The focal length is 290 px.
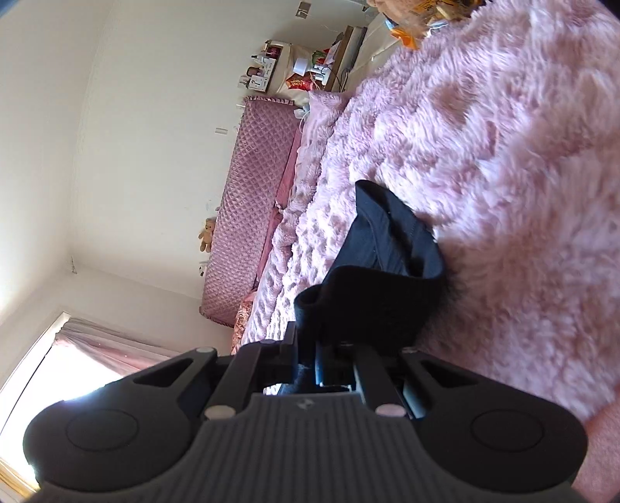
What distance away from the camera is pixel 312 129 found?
101.0cm

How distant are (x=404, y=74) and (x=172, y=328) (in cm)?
261.2

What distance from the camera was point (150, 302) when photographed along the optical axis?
2555mm

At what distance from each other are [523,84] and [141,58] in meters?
2.920

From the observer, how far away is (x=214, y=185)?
96.81 inches

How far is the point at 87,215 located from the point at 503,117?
10.748 feet

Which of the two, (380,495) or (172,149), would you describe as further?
(172,149)

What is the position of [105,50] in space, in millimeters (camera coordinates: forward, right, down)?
(1667, -1902, -1981)

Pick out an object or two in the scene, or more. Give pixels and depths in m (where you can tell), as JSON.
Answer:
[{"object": "pants", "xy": [388, 251]}, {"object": "pink blanket", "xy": [484, 173], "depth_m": 0.147}, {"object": "curtained window", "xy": [78, 360]}]

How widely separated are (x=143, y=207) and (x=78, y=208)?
81.9cm

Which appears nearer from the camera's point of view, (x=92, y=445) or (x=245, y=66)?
(x=92, y=445)

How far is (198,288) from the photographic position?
2850 mm

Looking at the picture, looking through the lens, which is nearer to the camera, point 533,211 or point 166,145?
point 533,211

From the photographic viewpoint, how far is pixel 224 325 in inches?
107.26

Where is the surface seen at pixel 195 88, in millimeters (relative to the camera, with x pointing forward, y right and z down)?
(2056, -962, -1486)

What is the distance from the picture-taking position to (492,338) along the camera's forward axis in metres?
0.125

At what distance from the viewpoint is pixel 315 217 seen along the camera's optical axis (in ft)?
2.507

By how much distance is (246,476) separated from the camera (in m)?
0.040
